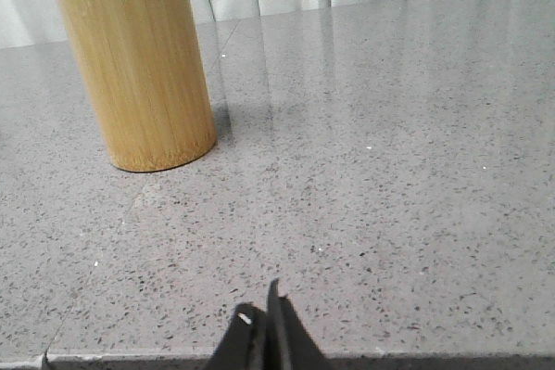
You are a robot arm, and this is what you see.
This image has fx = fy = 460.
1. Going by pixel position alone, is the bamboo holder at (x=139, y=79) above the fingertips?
yes
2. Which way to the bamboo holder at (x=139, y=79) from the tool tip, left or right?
left
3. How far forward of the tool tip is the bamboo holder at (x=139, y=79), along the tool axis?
about 7.6 in
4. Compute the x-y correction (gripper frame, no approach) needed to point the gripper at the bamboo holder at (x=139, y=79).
left by 3.0 in, then up by 1.9 in
